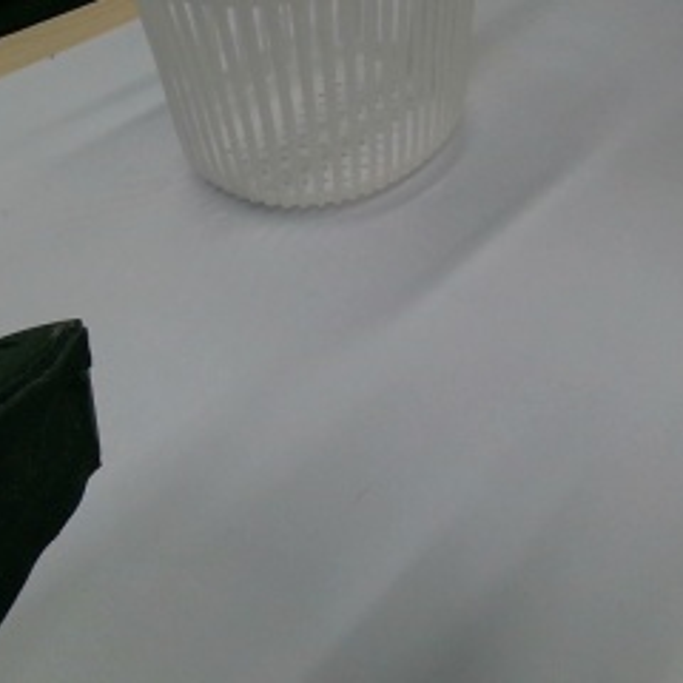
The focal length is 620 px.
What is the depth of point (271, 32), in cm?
17.9
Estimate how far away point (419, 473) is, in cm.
16.6
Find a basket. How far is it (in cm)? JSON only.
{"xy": [308, 98], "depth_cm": 19.6}
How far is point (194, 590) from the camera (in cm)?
14.9
